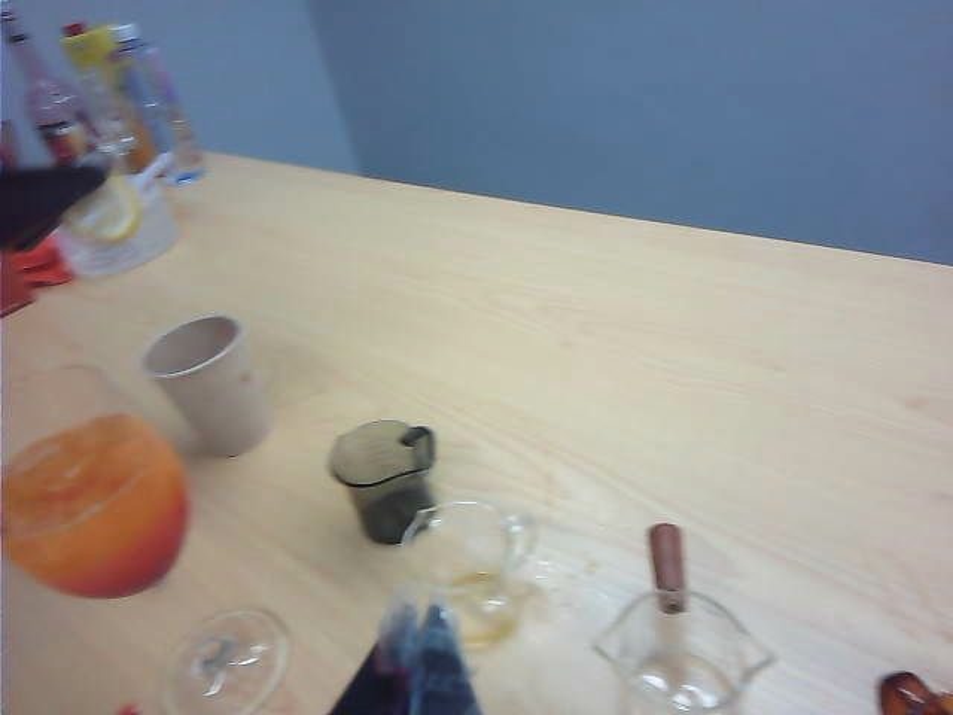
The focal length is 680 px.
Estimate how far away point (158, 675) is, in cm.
39.8
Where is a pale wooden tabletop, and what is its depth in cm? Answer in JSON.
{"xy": [641, 359], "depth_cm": 55.3}
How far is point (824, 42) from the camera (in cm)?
129.5
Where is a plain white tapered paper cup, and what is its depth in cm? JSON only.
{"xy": [210, 382], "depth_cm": 49.3}
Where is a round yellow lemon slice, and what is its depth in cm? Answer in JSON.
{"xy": [109, 216], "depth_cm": 44.6}
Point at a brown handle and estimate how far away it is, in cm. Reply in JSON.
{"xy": [667, 562], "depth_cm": 34.9}
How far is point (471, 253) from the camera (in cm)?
74.8
